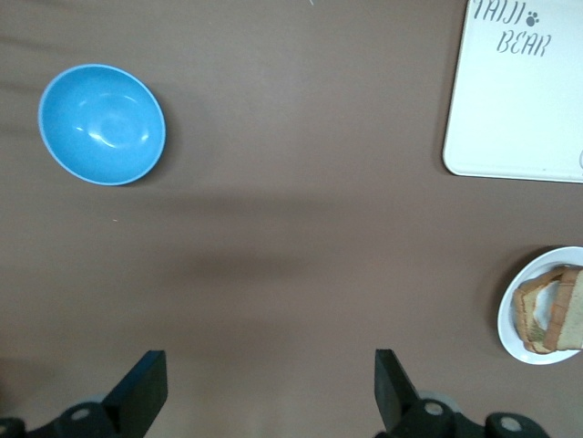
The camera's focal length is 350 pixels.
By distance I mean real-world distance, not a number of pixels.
**Question:** The spot at (410, 350) and the spot at (57, 255): distance? Use a full sentence.
**Answer:** The straight-line distance between the spot at (410, 350) and the spot at (57, 255) is 57.5cm.

**Question:** Please tell me the depth of the spot at (556, 328) as seen from the camera. Use a full sentence.
**Answer:** The image puts the spot at (556, 328) at a depth of 55.4cm.

**Question:** how about the spot at (566, 151), is it farther than 79cm from the camera
(Y/N)
**Answer:** N

